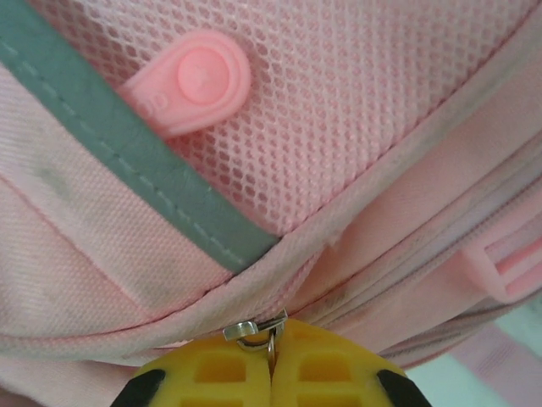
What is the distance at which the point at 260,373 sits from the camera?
0.063 meters

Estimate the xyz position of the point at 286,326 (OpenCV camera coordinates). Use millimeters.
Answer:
(4, 30, 83)

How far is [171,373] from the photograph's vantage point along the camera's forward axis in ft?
0.206

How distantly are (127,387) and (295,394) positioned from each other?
0.098 feet

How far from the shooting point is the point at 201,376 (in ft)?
0.214

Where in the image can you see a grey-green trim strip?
(127,144)

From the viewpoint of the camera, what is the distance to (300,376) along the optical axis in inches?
2.57

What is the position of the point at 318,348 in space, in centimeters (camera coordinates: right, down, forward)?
(1.0, 3.1, 7.2)

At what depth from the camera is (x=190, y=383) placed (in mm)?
60

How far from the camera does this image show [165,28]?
0.181ft

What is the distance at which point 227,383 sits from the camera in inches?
2.37

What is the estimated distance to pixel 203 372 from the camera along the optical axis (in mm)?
66

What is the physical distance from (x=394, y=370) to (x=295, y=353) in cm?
2.0
